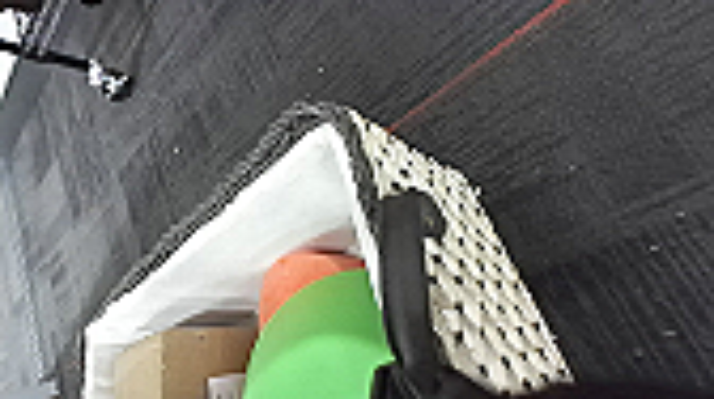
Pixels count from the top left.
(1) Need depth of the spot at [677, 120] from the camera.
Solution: 34.3 cm
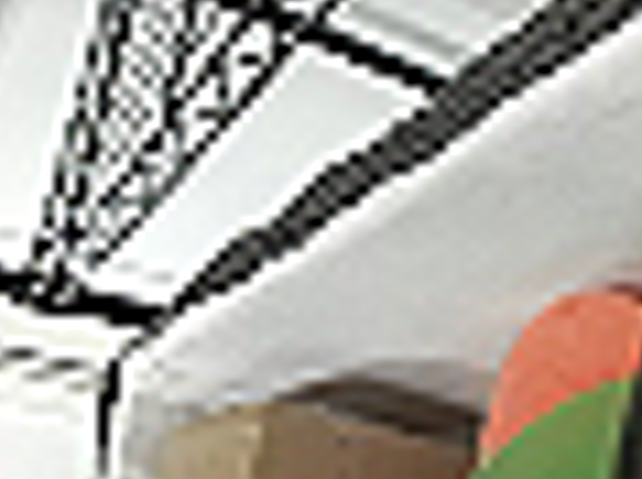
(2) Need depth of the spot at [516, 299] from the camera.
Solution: 31.9 cm
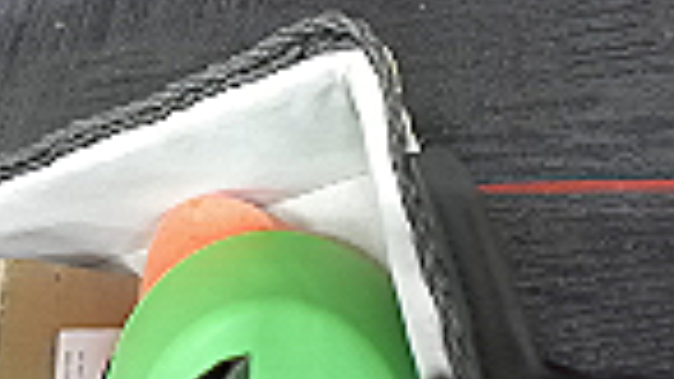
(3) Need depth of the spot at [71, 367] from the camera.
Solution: 27.7 cm
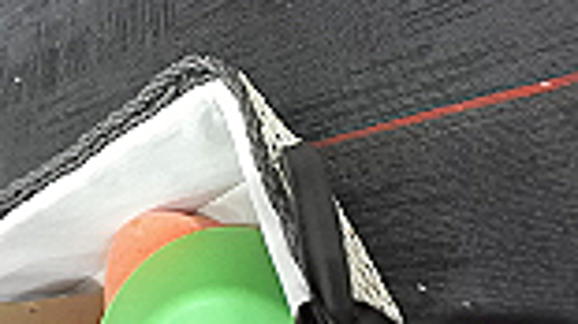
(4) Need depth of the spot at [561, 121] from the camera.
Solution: 27.0 cm
